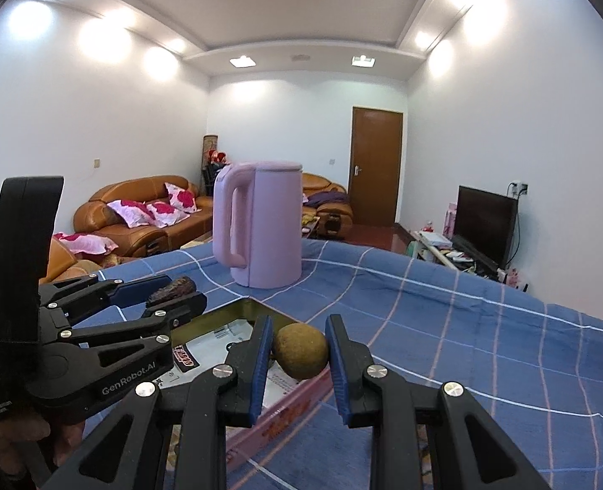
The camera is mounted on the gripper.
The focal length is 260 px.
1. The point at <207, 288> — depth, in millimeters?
Around 423 millimeters.
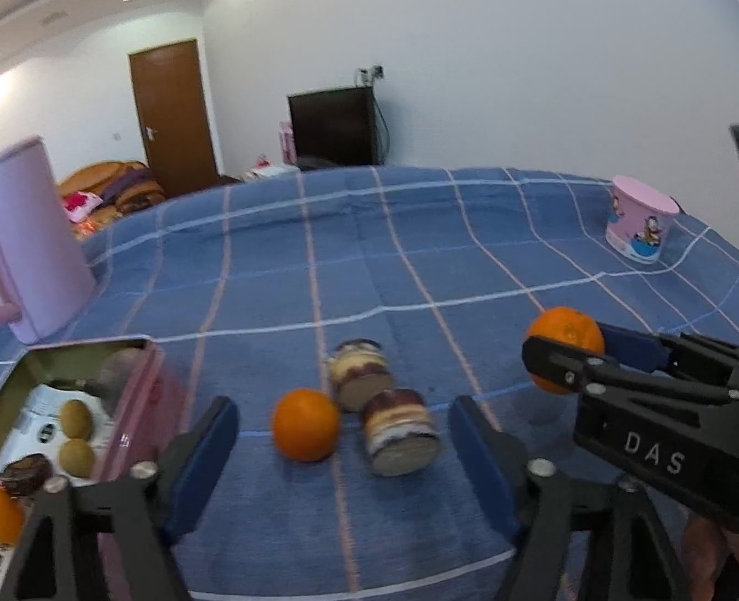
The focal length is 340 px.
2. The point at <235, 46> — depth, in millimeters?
Around 2335 millimeters.
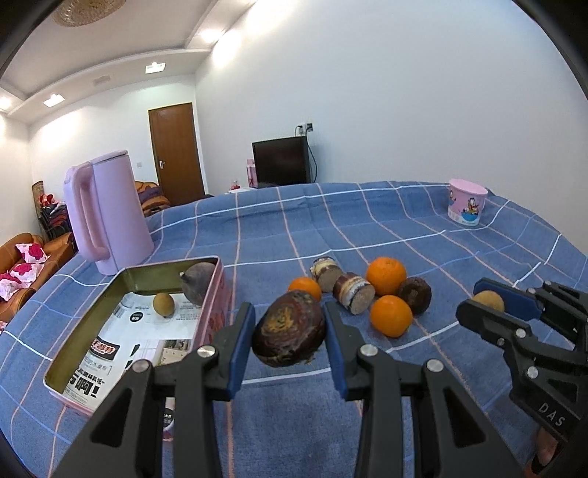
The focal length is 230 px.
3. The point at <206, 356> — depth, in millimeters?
Around 74 millimeters.
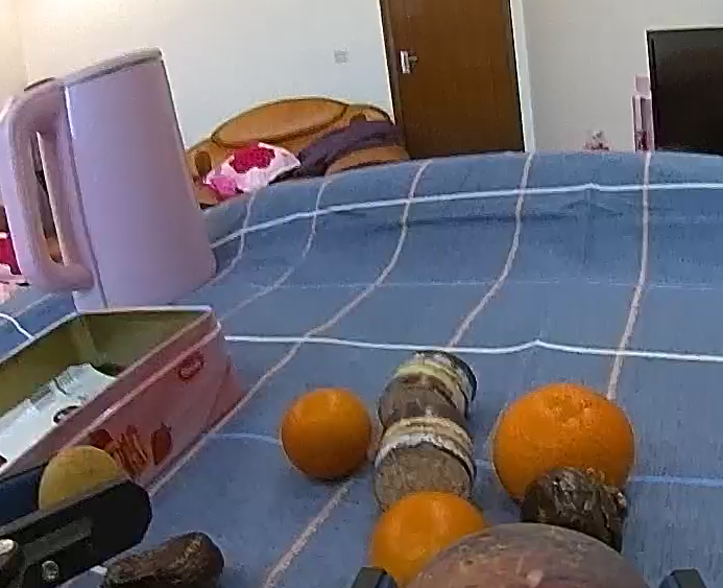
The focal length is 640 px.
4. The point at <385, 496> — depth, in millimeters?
Around 203 millimeters.
